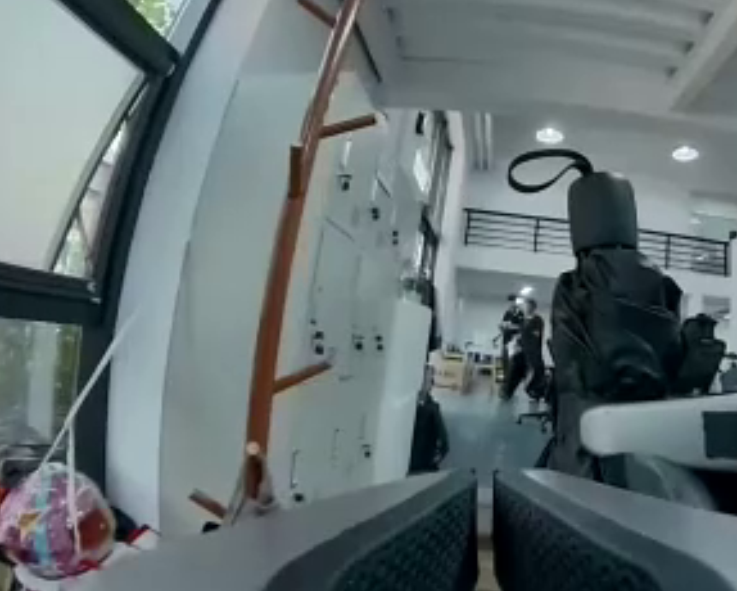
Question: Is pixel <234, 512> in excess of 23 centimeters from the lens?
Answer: yes

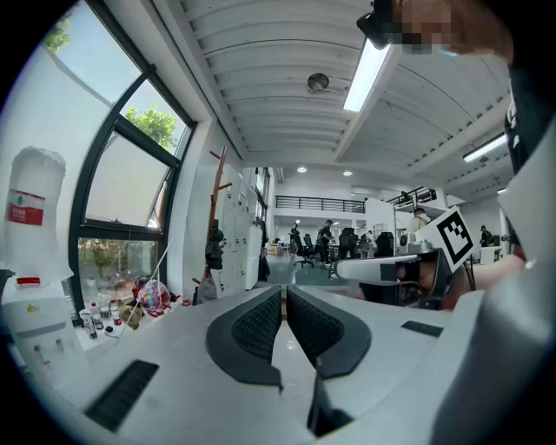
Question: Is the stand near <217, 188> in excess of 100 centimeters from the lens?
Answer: no

